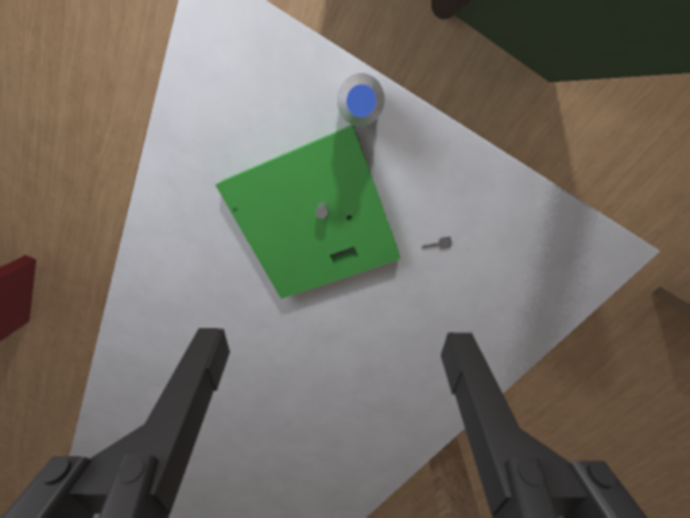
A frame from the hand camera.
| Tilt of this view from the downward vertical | 27° |
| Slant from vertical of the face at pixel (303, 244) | 90° |
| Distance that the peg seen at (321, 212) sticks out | 2.4 centimetres |
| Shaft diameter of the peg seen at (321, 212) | 1.6 centimetres |
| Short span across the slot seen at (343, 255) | 1.9 centimetres |
